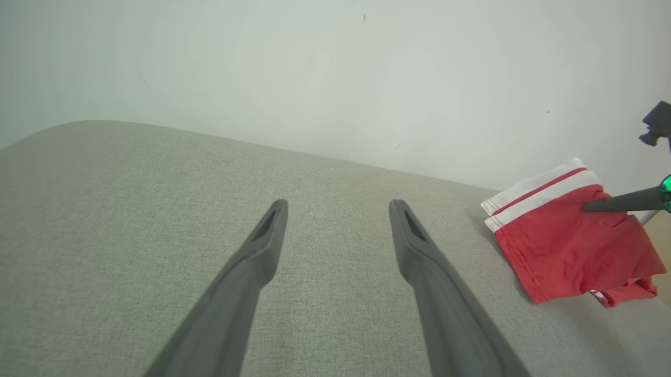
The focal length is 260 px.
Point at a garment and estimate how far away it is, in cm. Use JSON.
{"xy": [565, 246], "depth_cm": 29.0}
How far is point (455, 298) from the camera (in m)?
0.060
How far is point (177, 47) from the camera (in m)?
0.467
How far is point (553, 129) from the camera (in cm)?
68.0
